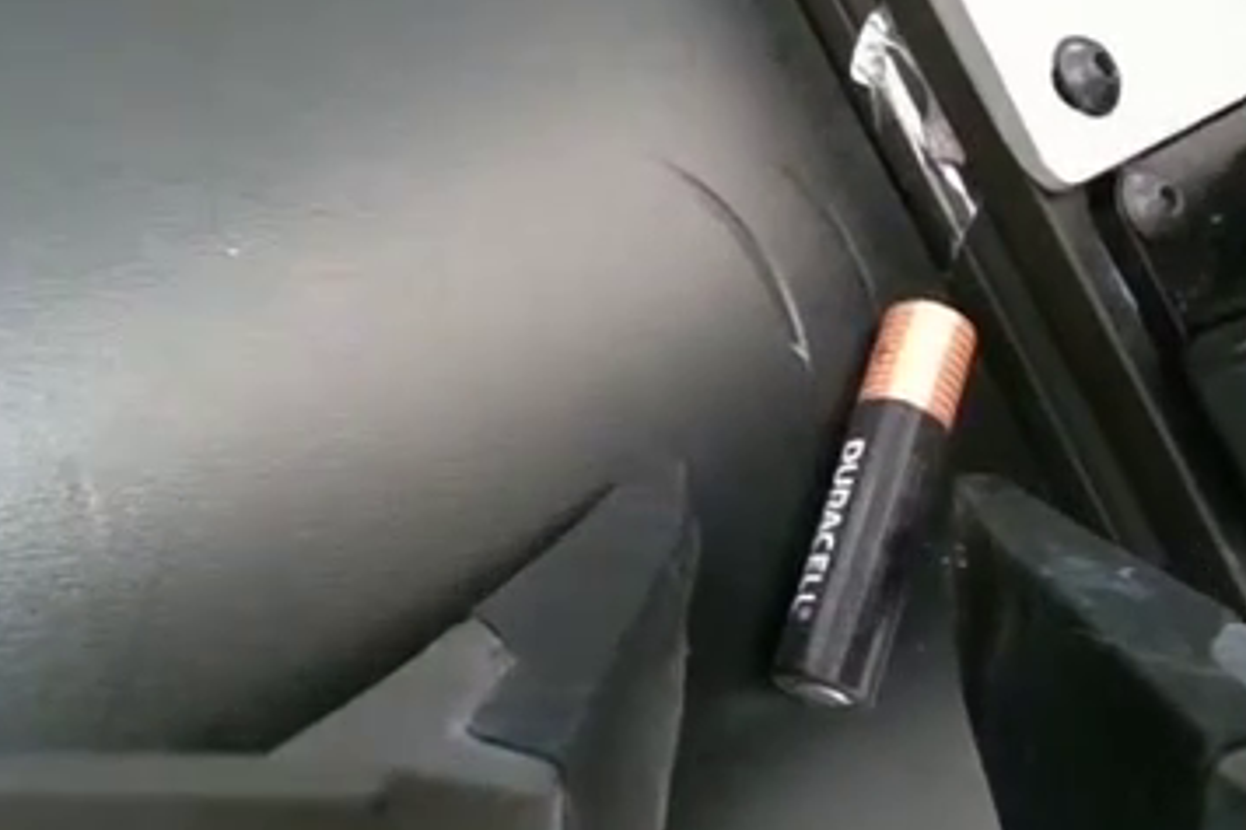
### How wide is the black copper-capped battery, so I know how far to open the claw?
1.0 centimeters

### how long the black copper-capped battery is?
4.0 centimeters

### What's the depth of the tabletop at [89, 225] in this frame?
9.0 centimeters

